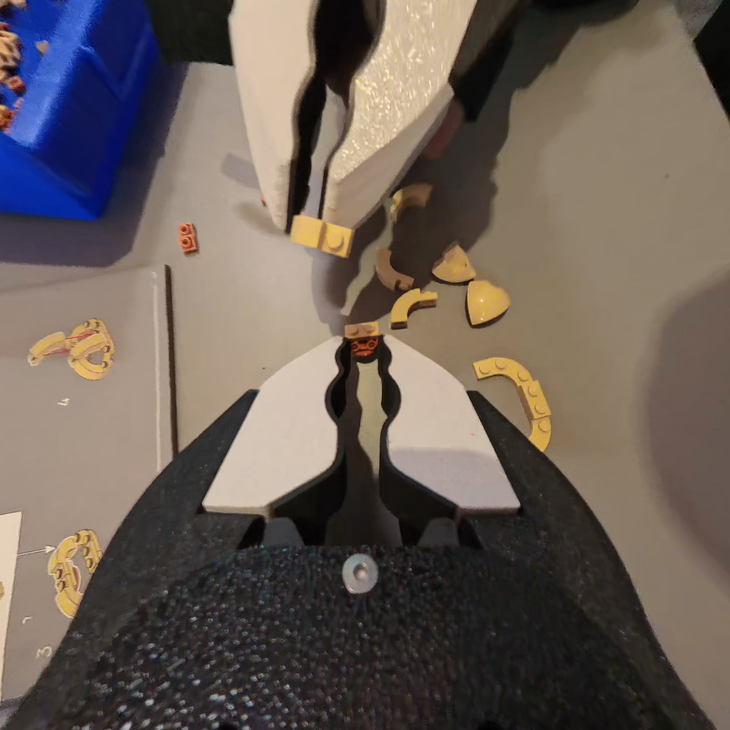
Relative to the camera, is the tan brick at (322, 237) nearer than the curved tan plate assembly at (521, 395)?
Yes
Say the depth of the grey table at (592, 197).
The distance between the lens and the grey table at (592, 197) is 6.6 inches.
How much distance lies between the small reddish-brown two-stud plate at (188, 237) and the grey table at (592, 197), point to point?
Going straight from the small reddish-brown two-stud plate at (188, 237) to the grey table at (592, 197) covers 8.7 inches.
